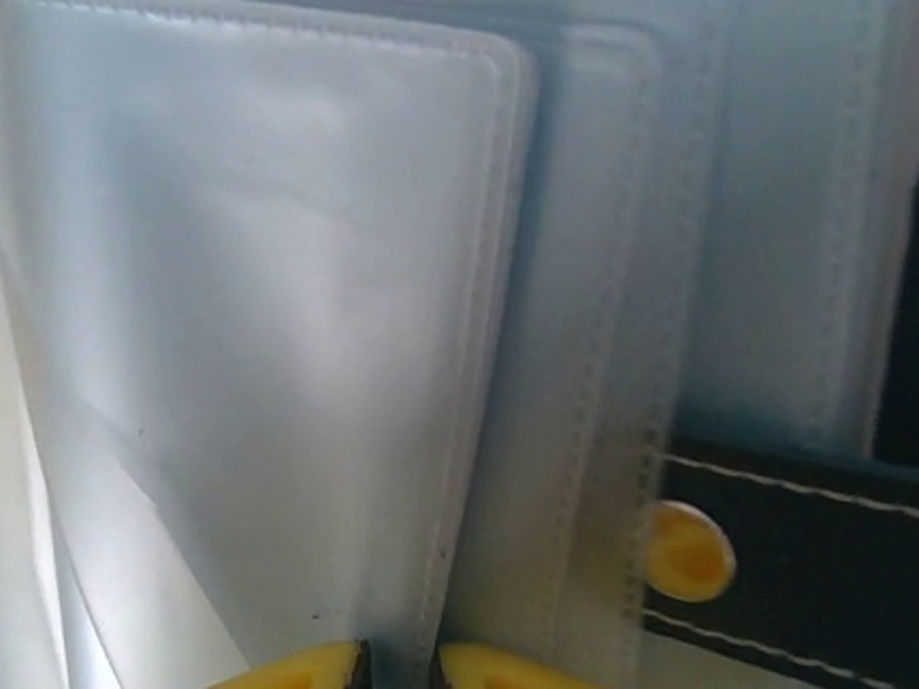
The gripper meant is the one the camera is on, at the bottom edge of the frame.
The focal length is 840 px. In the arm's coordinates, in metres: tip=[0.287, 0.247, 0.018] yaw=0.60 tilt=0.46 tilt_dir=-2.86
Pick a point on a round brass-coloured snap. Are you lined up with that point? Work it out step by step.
Round brass-coloured snap: pixel (691, 551)
Where the gripper would land: (400, 682)
Gap right in the picture ≈ 0.029 m
Gap up in the picture ≈ 0.026 m
Picture right, in the arm's axes = (cos(yaw), sin(yaw)) = (cos(0.60), sin(0.60)) = (0.825, 0.565)
Picture up, in the arm's axes = (-sin(yaw), cos(yaw)) = (-0.565, 0.825)
Move = gap right × picture right + gap up × picture up = 0.029 × (0.825, 0.565) + 0.026 × (-0.565, 0.825) = (0.009, 0.038) m
New position = tip + move = (0.287, 0.247) + (0.009, 0.038) = (0.296, 0.285) m
Length of the move = √(0.009² + 0.038²) = 0.039 m
Lined up (within 0.02 m)? 0.039 ≥ 0.02, so no
